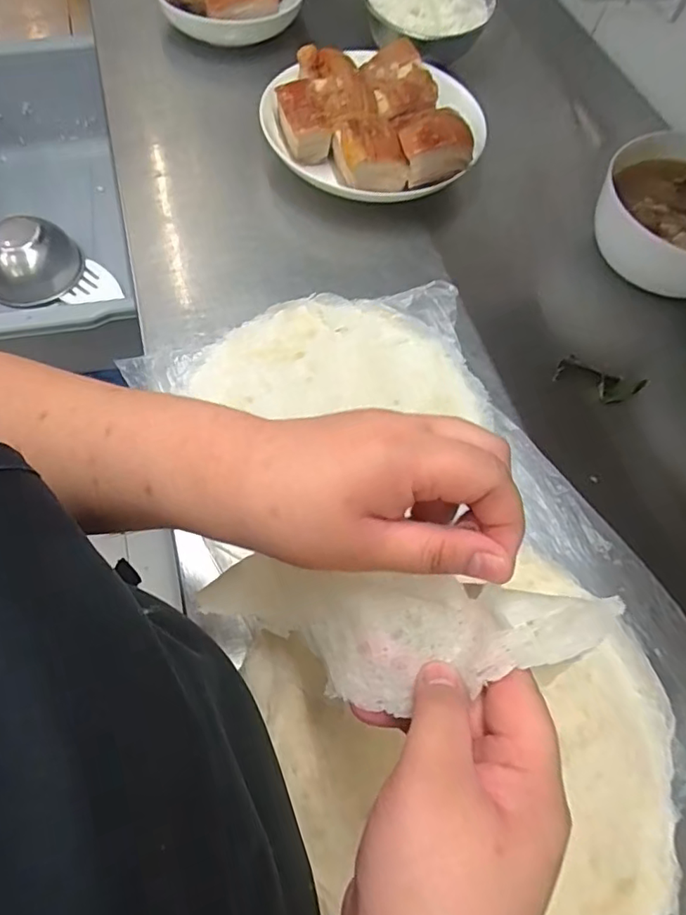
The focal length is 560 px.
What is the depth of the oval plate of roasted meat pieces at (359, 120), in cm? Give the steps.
Edges: (260, 120), (486, 120)
True size ≈ 26.5 cm
Size in the image = 486 − 260 = 226 px
Distance from the camera = focal length × true size / size in the image = 560 × 26.5 / 226 = 65.7 cm
